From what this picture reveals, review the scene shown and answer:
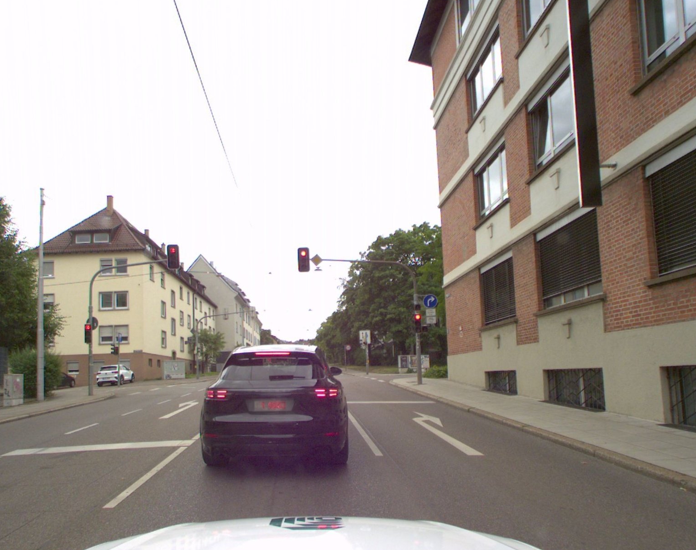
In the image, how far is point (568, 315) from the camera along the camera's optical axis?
11.3m

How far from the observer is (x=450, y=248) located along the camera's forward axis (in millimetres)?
20162

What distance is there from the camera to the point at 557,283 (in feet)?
41.1

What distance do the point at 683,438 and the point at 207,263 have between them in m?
67.5

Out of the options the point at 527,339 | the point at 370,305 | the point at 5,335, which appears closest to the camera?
the point at 527,339

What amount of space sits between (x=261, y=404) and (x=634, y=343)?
303 inches

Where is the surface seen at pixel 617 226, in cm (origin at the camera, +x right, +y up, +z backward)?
(537, 87, -994)

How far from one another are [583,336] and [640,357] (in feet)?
5.69

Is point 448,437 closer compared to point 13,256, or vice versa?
point 448,437

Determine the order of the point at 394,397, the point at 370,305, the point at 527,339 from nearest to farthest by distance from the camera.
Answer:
the point at 527,339 < the point at 394,397 < the point at 370,305

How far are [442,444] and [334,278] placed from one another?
4969cm

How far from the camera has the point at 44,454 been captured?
6477mm

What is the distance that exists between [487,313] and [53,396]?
17840mm

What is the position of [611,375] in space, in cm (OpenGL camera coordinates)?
(545, -214, -974)

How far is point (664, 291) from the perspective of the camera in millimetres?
8627

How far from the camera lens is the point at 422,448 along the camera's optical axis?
6.86 metres

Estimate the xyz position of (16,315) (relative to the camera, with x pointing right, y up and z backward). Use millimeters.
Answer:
(-14653, -1670, -17988)

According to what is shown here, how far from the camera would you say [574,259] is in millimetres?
11565

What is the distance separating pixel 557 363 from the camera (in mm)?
11704

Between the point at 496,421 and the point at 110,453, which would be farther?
the point at 496,421

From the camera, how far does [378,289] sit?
44.2 meters

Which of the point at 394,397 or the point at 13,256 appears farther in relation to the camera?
the point at 13,256

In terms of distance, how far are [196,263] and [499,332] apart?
60811 millimetres
